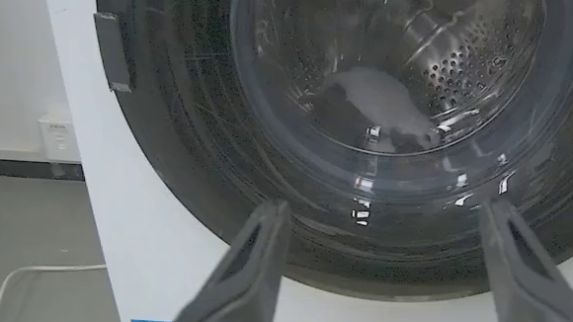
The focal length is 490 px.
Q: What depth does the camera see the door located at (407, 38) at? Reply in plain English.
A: Close to 17.6 in.
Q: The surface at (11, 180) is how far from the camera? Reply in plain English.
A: Close to 49.6 in.
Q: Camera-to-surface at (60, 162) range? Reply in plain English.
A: Roughly 48.3 in.
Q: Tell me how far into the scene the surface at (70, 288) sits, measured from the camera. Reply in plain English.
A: It's about 35.3 in away.
